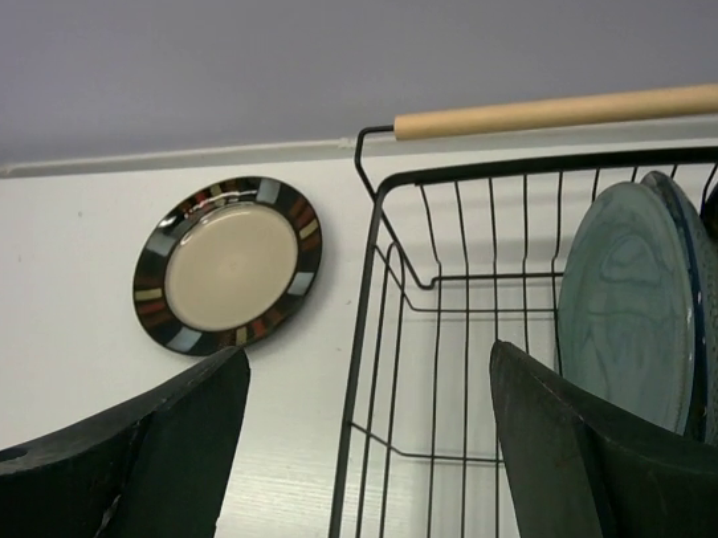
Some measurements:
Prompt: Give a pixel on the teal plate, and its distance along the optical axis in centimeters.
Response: x=623, y=304, 33.8 centimeters

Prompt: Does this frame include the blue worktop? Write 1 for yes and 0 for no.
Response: 0

